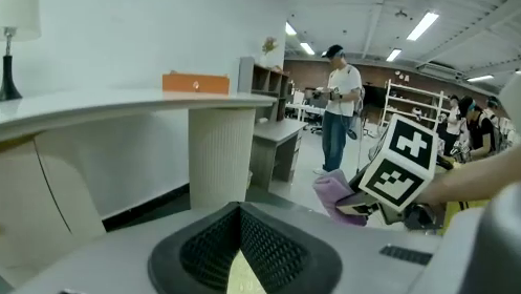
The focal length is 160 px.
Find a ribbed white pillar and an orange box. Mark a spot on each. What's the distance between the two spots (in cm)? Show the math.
Ribbed white pillar: pixel (220, 134), depth ≈ 56.9 cm
Orange box: pixel (175, 82), depth ≈ 52.3 cm
Gap in the image plane ≈ 24.1 cm
Depth gap = 56.9 − 52.3 = 4.6 cm
Straight-line distance = √(gap in the image plane² + depth gap²) = √(24.1² + 4.6²) = 24.5 cm
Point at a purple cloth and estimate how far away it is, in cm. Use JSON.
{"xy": [331, 186], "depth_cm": 24.9}
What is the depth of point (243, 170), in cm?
67.7
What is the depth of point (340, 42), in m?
3.792
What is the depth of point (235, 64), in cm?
126.7
